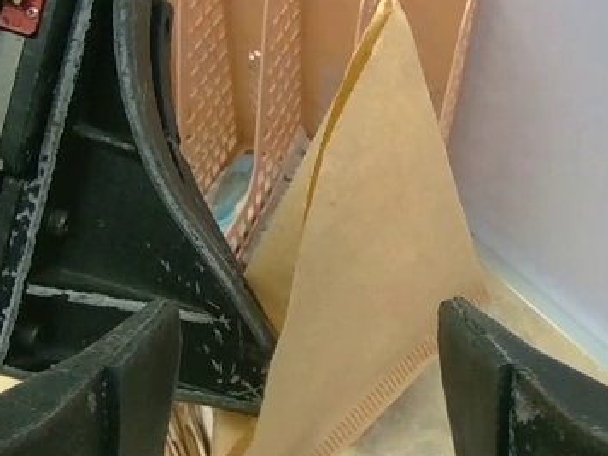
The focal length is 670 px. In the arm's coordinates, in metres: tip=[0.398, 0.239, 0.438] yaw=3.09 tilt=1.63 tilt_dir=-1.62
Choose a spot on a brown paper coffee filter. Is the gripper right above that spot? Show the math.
Brown paper coffee filter: pixel (361, 255)
Spot straight below the gripper: (308, 369)
Gap right in the image ≈ 0.013 m
Gap up in the image ≈ 0.019 m
Image right, in the arm's axes = (cos(yaw), sin(yaw)) = (cos(3.09), sin(3.09)) = (-0.999, 0.052)
Image up, in the arm's axes = (-sin(yaw), cos(yaw)) = (-0.052, -0.999)
Move = gap right × image right + gap up × image up = 0.013 × (-0.999, 0.052) + 0.019 × (-0.052, -0.999) = (-0.014, -0.018) m
Goal = tip + move = (0.398, 0.239) + (-0.014, -0.018) = (0.384, 0.221) m
Length of the move = √((-0.014)² + (-0.018)²) = 0.023 m
Lined up (within 0.02 m)? 0.023 ≥ 0.02, so no
